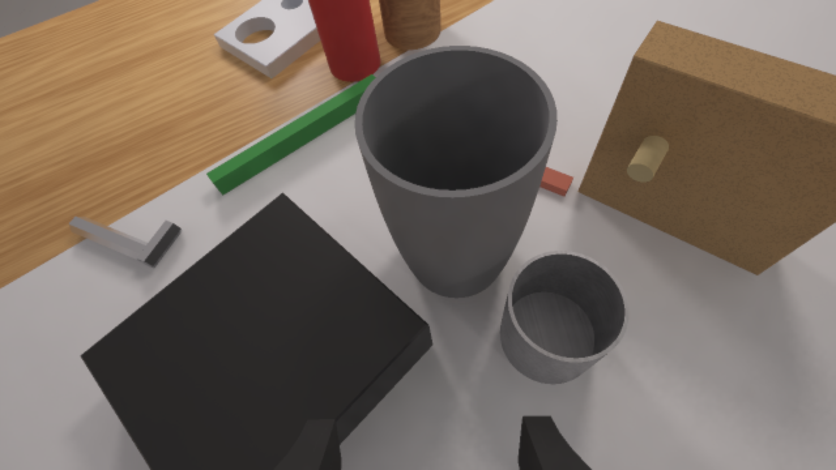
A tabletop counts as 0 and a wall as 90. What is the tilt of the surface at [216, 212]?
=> 0°
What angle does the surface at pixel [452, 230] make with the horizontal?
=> 89°
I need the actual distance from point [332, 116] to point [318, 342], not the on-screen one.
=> 5.3 inches
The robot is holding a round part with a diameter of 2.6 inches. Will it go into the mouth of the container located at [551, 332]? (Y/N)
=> N
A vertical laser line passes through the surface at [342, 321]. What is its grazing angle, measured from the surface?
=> 90°
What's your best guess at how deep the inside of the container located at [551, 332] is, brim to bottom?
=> 1.4 inches
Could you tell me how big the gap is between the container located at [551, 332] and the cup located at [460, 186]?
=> 0.3 inches
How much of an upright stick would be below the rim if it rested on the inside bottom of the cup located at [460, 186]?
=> 3.5 inches
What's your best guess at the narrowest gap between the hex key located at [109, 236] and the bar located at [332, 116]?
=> 1.0 inches
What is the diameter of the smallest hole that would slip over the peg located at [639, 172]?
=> 0.4 inches
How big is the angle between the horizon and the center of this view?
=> 61°
